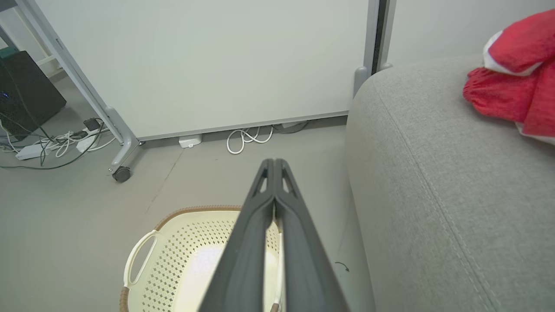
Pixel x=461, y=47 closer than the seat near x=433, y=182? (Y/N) N.
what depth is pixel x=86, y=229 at Roughly 27.3 inches.
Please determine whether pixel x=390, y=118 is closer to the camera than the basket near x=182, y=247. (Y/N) Y.
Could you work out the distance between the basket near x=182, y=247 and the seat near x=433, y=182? Roughly 21.2 inches.
